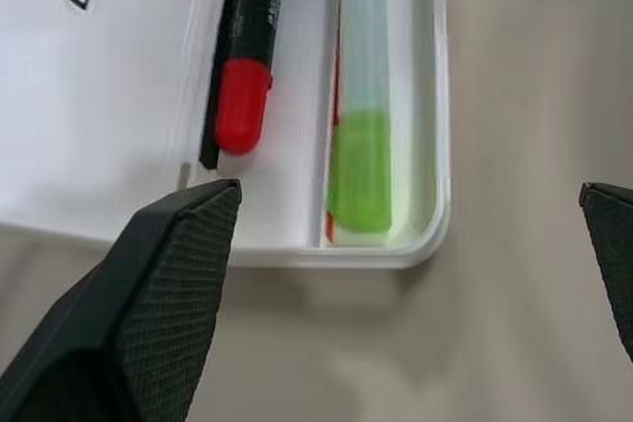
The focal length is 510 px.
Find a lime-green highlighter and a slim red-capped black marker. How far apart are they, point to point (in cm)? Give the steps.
Lime-green highlighter: at (361, 141), depth ≈ 15.9 cm
Slim red-capped black marker: at (253, 28), depth ≈ 16.6 cm
Difference in the image plane ≈ 5.2 cm
Depth difference = 16.6 - 15.9 = 0.7 cm
Distance = √(difference in the image plane² + depth difference²) = √(5.2² + 0.7²) = 5.2 cm
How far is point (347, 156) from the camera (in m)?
0.158
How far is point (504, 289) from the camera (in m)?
0.156
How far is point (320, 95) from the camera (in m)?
0.173
